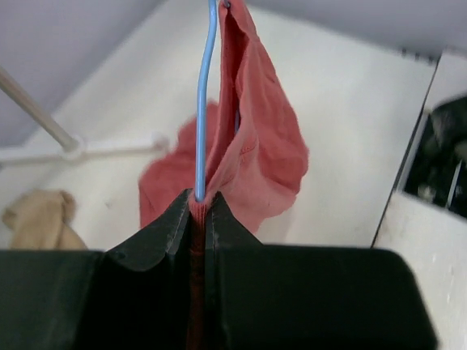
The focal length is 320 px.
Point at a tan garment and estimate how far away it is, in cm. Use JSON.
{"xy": [37, 218], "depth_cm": 54.9}
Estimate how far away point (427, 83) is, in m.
0.672
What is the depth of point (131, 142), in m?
0.638
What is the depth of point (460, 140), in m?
0.477
